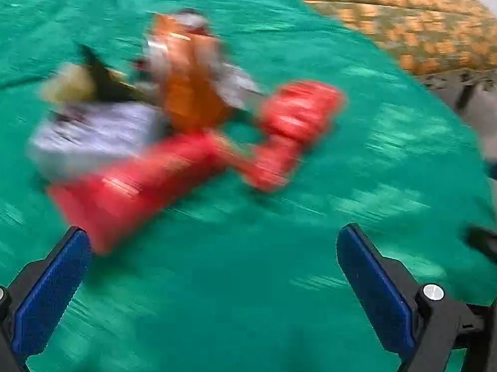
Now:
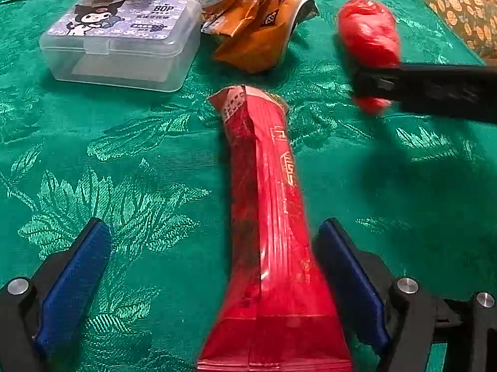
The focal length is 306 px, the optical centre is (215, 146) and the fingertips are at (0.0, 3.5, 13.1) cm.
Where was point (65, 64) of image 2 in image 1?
[50, 171]
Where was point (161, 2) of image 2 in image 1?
[121, 111]
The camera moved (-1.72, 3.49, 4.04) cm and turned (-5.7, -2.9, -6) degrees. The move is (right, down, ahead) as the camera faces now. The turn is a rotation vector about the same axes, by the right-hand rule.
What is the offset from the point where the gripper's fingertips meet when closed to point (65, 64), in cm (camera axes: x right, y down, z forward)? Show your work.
Same point in image 1: (50, 171)
Lens distortion: too large to triangulate
Depth by eye ≈ 16.3 cm
Right of the camera ≈ -9.0 cm
Down from the camera ≈ -4.9 cm
Offset = (right, down, depth) - fingertips = (-9.0, -4.9, 16.3) - (0.0, 3.5, 13.1) = (-9.0, -8.4, 3.2) cm
Between the fingers? no
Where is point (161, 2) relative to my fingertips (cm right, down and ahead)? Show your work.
Same point in image 1: (121, 111)
Lens distortion: too large to triangulate
Depth by eye ≈ 17.2 cm
Right of the camera ≈ -3.3 cm
Down from the camera ≈ -8.9 cm
Offset = (right, down, depth) - fingertips = (-3.3, -8.9, 17.2) - (0.0, 3.5, 13.1) = (-3.3, -12.4, 4.1) cm
Between the fingers? no
